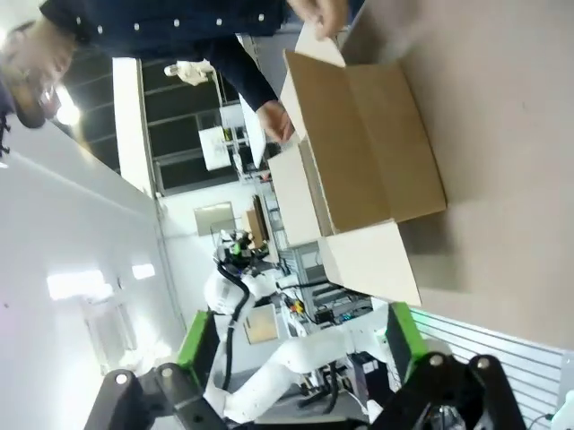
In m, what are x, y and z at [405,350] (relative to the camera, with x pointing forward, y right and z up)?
(0.107, 0.043, -0.047)

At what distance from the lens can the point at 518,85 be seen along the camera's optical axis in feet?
0.874

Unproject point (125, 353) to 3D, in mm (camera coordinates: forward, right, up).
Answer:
(2997, -1745, -1418)

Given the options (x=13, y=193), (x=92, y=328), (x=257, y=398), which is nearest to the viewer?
(x=257, y=398)

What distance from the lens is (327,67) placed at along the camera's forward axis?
0.430m

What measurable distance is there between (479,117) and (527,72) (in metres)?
0.099

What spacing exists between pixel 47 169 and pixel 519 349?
3354mm

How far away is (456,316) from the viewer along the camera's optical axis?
1.558 ft

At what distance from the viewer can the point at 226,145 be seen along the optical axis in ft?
17.263

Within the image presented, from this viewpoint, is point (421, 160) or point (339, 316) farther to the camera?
point (339, 316)

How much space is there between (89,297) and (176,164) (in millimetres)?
3470

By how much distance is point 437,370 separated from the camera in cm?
9.1

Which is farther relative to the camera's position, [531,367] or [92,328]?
[92,328]

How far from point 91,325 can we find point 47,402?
1.056 meters

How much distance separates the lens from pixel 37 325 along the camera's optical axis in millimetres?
1758

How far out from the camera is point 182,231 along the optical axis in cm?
568.4

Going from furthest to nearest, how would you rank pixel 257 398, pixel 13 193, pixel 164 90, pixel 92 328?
pixel 164 90, pixel 92 328, pixel 13 193, pixel 257 398

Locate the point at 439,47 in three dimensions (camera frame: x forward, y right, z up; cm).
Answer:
(36.6, 21.0, 23.9)

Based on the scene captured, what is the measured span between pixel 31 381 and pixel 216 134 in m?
4.541

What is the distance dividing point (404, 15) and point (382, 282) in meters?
0.443

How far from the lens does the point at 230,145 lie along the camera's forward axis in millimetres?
5314

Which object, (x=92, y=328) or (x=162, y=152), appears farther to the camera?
(x=162, y=152)

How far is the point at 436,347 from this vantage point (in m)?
0.101
